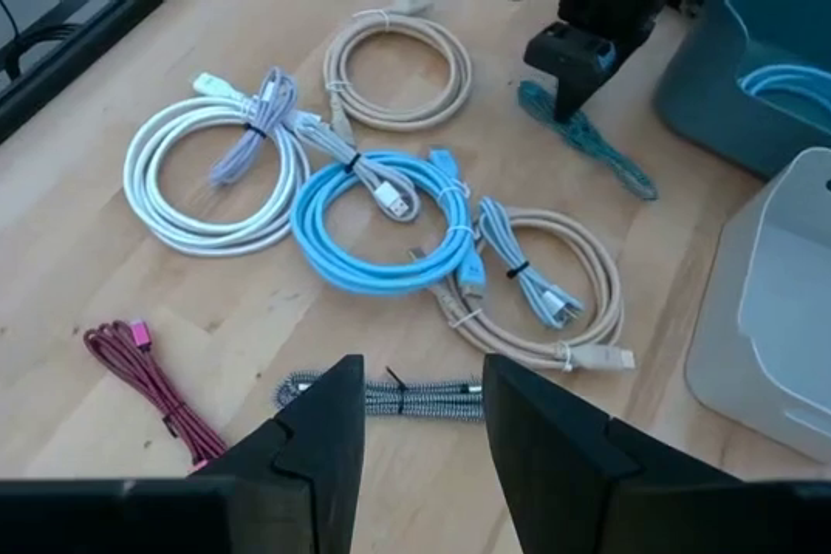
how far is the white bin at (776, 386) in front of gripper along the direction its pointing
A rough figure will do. roughly 16 cm
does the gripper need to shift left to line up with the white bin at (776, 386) no
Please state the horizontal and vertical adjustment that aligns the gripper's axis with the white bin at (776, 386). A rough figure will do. right: 22 cm, then down: 10 cm
